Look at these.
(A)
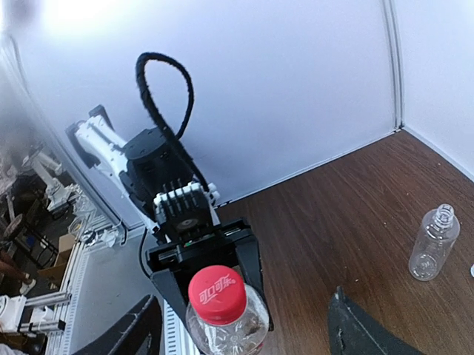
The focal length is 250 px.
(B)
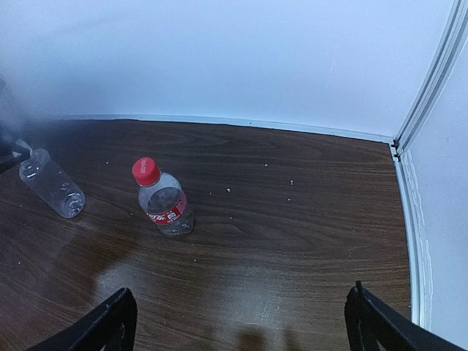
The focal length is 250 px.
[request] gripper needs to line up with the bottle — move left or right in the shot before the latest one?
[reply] right
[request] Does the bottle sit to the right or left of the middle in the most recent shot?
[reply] left
